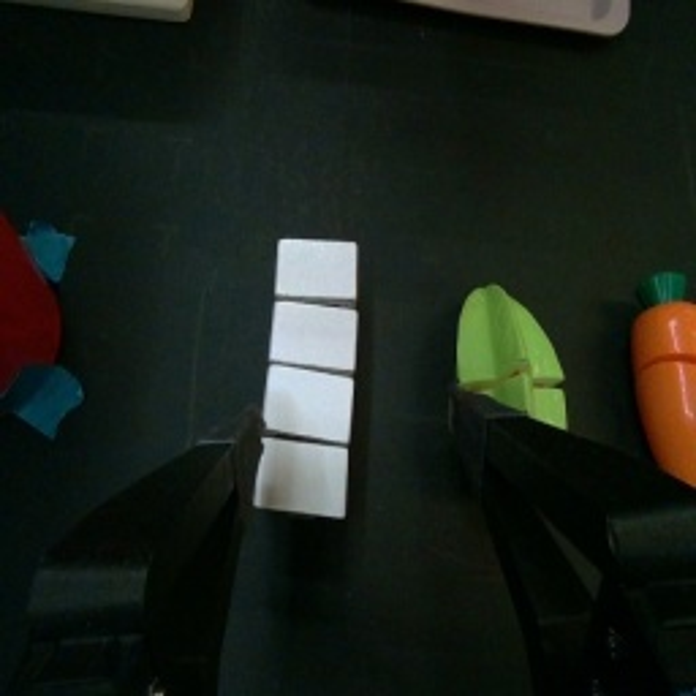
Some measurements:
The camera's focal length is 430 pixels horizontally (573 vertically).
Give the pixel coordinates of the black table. (411, 164)
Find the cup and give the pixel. cup not found
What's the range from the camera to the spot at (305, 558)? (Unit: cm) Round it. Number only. 18
